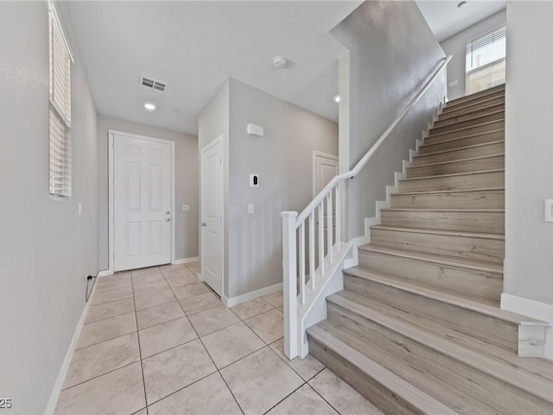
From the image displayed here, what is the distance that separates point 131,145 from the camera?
3.53 m

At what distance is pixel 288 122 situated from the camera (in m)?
3.06

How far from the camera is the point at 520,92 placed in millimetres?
1234

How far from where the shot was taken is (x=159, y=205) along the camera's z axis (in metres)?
3.81

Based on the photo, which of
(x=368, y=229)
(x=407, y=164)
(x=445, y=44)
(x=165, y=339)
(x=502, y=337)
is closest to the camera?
(x=502, y=337)

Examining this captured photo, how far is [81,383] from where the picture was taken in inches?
53.3

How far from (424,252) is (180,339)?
223 centimetres

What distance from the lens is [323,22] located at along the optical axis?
1819 millimetres

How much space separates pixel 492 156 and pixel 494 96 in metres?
2.02

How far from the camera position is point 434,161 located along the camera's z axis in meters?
2.85

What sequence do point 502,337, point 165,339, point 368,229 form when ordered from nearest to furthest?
1. point 502,337
2. point 165,339
3. point 368,229

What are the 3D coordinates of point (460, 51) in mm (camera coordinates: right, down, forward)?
(4060, -3466, 4955)

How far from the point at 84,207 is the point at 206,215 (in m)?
1.35

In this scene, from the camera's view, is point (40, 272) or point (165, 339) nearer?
point (40, 272)

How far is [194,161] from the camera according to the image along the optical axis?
166 inches

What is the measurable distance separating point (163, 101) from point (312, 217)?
105 inches

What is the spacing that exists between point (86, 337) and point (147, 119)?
122 inches

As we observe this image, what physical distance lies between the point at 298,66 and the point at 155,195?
3.09m

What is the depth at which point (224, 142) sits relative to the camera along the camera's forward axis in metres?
2.57

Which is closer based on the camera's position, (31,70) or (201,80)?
(31,70)

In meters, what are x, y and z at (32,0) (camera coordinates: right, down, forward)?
(-1.21, -1.02, 1.01)

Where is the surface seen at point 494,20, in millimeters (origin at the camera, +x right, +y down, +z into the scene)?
(4342, -3745, 4518)

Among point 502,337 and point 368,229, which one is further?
point 368,229
